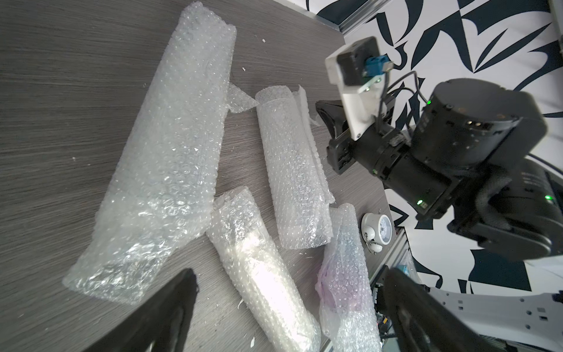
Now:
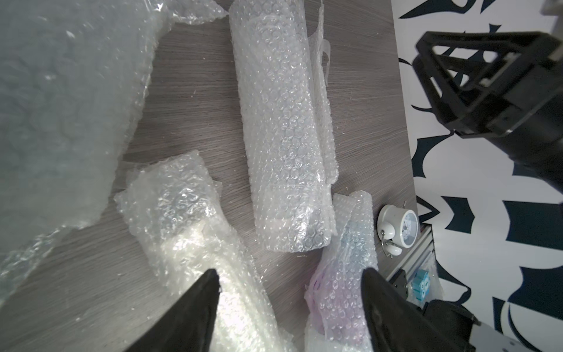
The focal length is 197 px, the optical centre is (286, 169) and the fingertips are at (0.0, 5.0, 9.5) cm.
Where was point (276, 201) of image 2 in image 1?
[295, 215]
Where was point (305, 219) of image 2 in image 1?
[314, 226]
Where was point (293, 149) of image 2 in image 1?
[304, 181]
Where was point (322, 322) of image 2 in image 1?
[333, 297]
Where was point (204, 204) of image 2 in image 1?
[256, 219]
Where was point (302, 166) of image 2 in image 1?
[310, 191]
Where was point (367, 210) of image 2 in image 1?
[352, 217]
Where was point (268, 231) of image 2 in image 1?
[290, 236]
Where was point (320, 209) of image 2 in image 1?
[323, 219]
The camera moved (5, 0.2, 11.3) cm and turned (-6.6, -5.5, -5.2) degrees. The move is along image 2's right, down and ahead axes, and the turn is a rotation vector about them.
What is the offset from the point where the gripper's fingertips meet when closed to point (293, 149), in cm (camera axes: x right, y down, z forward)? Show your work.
Match in image 1: (304, 181)
Lens distortion: small
Without the rotation = (304, 181) rotated by (6.6, 5.5, 5.2) degrees = (323, 161)
Disparity in x = 323 - 293 = 30 px
Pixels from centre = 323 - 286 = 37 px
Depth = (focal length * move right - pixels from centre * move ahead) / disparity = (197 * 5 - 37 * 11.3) / 30 = (985 - 418.1) / 30 = 566.9 / 30 = 18.9 cm
Right of the camera = (x - centre x) * depth / focal length = (293 - 286) * 18.9 / 197 = 0.7 cm
Down from the camera = (y - centre y) * depth / focal length = (149 - 169) * 18.9 / 197 = -1.9 cm
Offset = (right, down, depth) - fingertips = (0.7, -1.9, 18.9) - (0.0, 5.0, 9.5) = (0.7, -6.9, 9.4) cm
If I closed now, would that point be between the fingertips? no
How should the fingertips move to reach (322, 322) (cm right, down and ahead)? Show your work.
Match in image 1: (333, 297)
Lens distortion: small
Without the rotation = (333, 297) rotated by (6.6, 5.5, 5.2) degrees = (339, 274)
Disparity in y = 274 - 322 = -48 px
Pixels from centre = 274 - 169 = 105 px
Depth = (focal length * move down - pixels from centre * move ahead) / disparity = (197 * 0.2 - 105 * 11.3) / (-48) = (39.4 - 1186.5) / (-48) = -1147.1 / (-48) = 23.9 cm
Right of the camera: about 4.4 cm
Down from the camera: about 17.4 cm
Offset = (right, down, depth) - fingertips = (4.4, 17.4, 23.9) - (0.0, 5.0, 9.5) = (4.4, 12.4, 14.4) cm
If I closed now, would that point be between the fingertips? no
